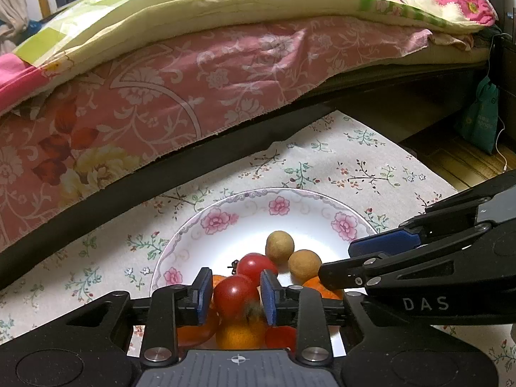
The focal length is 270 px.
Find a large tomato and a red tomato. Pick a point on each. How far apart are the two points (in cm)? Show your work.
Large tomato: pixel (190, 337), depth ≈ 15.0 cm
Red tomato: pixel (235, 290), depth ≈ 13.7 cm
Offset across the image ≈ 4.6 cm
Depth offset = 15.0 − 13.7 = 1.3 cm
Straight-line distance = √(offset across the image² + depth offset²) = √(4.6² + 1.3²) = 4.8 cm
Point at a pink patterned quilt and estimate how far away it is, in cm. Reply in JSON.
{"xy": [166, 95], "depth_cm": 24.3}
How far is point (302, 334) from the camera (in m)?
0.071
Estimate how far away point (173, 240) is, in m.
0.217
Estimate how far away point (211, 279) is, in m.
0.140
